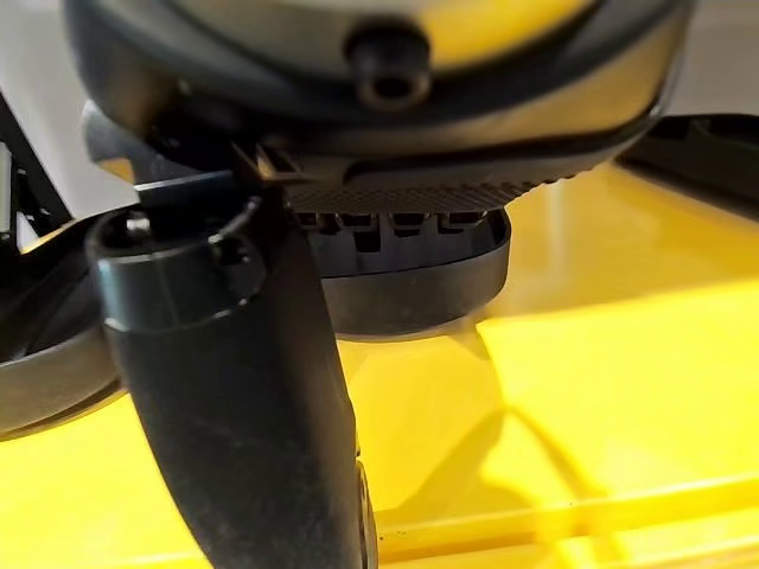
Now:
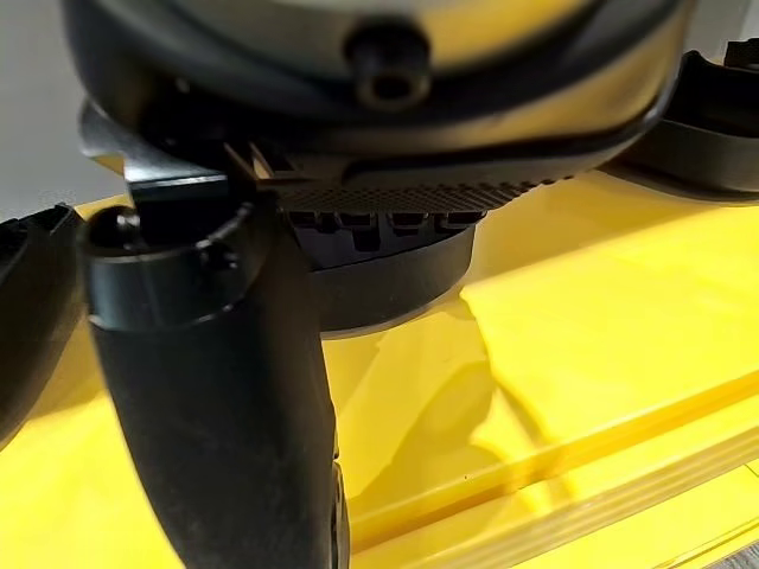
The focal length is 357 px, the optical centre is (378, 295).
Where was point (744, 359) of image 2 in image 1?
out of view
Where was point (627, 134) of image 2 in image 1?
on the gripper
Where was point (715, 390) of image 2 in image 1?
out of view
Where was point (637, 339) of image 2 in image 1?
out of view
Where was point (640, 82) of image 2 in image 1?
on the gripper
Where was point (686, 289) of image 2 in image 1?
out of view
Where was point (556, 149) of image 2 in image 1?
on the gripper
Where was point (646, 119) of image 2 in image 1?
on the gripper
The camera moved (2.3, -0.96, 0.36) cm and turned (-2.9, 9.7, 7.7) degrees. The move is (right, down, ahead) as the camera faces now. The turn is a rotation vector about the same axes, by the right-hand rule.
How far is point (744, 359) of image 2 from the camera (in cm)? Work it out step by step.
Match in image 1: out of view, so can't triangulate
Depth by eye ≈ 12.7 cm
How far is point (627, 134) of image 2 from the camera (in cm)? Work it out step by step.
Match in image 1: it moves with the camera, so can't triangulate
Depth by eye ≈ 5.7 cm
